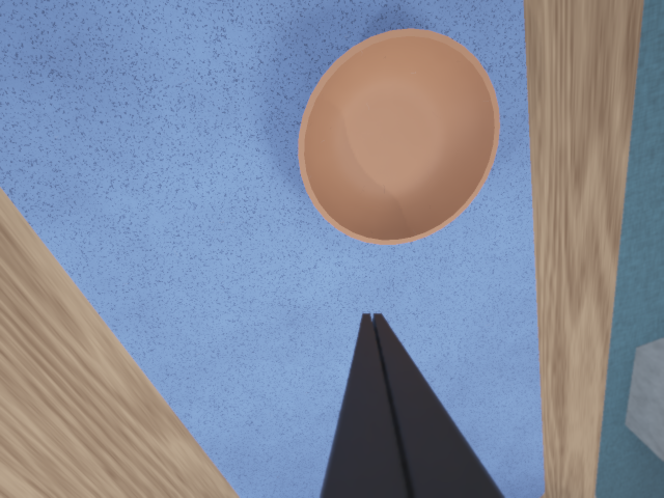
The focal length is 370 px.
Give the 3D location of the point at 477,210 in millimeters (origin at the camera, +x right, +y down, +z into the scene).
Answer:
(95, -25, 242)

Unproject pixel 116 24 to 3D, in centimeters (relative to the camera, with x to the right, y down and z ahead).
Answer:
(-9.6, -10.0, 16.6)

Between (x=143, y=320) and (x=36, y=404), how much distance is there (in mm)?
98

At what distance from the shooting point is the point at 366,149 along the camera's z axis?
0.680ft

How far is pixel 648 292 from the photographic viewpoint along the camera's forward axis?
60.95 inches

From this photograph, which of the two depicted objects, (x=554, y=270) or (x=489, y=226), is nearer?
(x=489, y=226)

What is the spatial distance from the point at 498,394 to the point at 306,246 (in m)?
0.229

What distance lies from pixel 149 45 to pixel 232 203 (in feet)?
0.275

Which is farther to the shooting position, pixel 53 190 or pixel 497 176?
pixel 497 176

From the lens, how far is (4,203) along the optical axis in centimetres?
19.0

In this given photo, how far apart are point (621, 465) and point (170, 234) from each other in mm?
2891

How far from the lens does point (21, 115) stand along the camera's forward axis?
0.174 m

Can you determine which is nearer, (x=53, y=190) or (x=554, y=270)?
(x=53, y=190)

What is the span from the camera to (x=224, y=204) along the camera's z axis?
0.210 meters

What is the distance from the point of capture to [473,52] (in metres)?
0.199

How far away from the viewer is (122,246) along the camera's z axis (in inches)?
8.25

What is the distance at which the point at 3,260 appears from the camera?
202mm
